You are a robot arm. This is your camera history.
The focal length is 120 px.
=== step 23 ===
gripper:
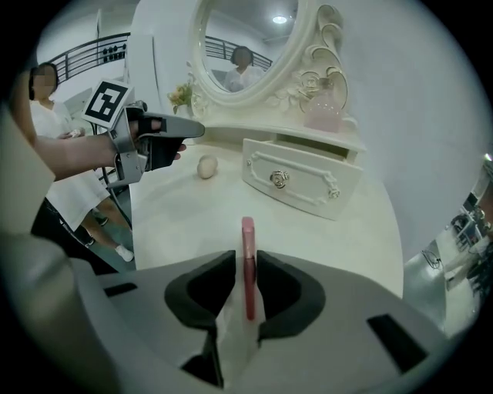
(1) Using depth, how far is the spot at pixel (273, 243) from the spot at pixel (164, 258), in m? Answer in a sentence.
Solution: Measured in 3D, the distance from the spot at pixel (273, 243) to the spot at pixel (164, 258) is 0.128 m.
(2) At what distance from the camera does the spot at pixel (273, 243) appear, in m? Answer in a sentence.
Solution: Seen from the camera, the spot at pixel (273, 243) lies at a depth of 0.122 m.
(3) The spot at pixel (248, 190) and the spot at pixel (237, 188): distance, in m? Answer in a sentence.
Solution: The straight-line distance between the spot at pixel (248, 190) and the spot at pixel (237, 188) is 0.021 m.
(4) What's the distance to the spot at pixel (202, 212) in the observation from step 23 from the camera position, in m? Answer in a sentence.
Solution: The camera depth at the spot at pixel (202, 212) in the observation from step 23 is 0.162 m.
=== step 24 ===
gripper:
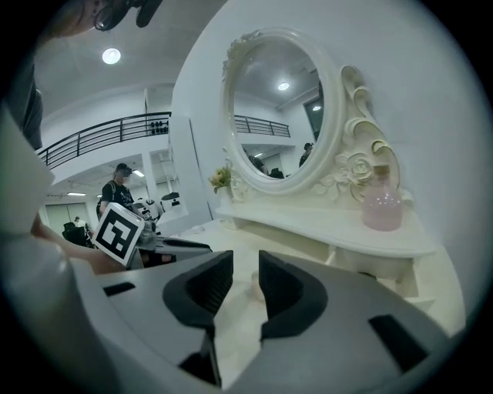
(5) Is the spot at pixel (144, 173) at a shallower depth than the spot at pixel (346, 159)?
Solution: no
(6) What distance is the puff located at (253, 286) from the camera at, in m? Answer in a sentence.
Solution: The puff located at (253, 286) lies at roughly 0.177 m from the camera.
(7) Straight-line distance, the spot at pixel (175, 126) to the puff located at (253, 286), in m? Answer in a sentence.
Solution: A straight line from the spot at pixel (175, 126) to the puff located at (253, 286) would be 1.531 m long.
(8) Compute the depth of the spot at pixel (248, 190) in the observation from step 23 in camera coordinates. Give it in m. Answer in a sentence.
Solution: As far as I can tell, the spot at pixel (248, 190) in the observation from step 23 is 0.197 m from the camera.
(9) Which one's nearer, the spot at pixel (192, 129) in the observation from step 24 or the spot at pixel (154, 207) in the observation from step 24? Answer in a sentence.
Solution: Between the spot at pixel (192, 129) in the observation from step 24 and the spot at pixel (154, 207) in the observation from step 24, the one more in the foreground is the spot at pixel (192, 129) in the observation from step 24.
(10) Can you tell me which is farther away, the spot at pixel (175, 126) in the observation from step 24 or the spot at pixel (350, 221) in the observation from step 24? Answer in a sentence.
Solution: Between the spot at pixel (350, 221) in the observation from step 24 and the spot at pixel (175, 126) in the observation from step 24, the one that lies farther from the camera is the spot at pixel (175, 126) in the observation from step 24.
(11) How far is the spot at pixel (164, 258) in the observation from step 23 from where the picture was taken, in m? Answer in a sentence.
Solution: The spot at pixel (164, 258) in the observation from step 23 appears at a camera distance of 0.109 m.
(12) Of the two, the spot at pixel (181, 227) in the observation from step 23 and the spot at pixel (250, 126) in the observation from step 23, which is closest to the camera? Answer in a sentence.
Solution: Between the spot at pixel (250, 126) in the observation from step 23 and the spot at pixel (181, 227) in the observation from step 23, the nearer to the camera turns out to be the spot at pixel (181, 227) in the observation from step 23.
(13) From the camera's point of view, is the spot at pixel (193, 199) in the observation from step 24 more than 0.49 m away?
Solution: yes
